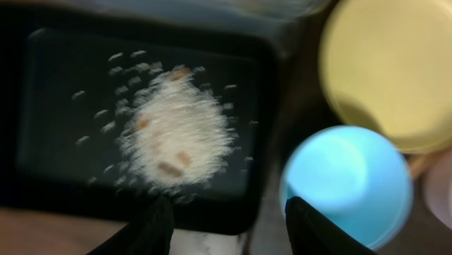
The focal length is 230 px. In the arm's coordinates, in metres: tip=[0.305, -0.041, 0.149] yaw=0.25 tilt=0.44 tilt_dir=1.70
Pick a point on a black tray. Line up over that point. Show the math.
Black tray: at (60, 42)
Where the gripper would land: (218, 155)
Error right in the picture ≈ -0.169 m
Error up in the picture ≈ 0.118 m
Picture right, in the arm's axes = (cos(yaw), sin(yaw)) = (cos(0.25), sin(0.25)) = (0.969, 0.247)
Picture up, in the arm's axes = (-sin(yaw), cos(yaw)) = (-0.247, 0.969)
Move = error right · picture right + error up · picture up = -0.169 · (0.969, 0.247) + 0.118 · (-0.247, 0.969) = (-0.193, 0.073) m
Goal = tip + move = (0.305, -0.041) + (-0.193, 0.073) = (0.112, 0.032) m
Distance to move = √((-0.193)² + 0.073²) = 0.206 m
Lined up before the move (within 0.02 m)? 0.206 ≥ 0.02, so no
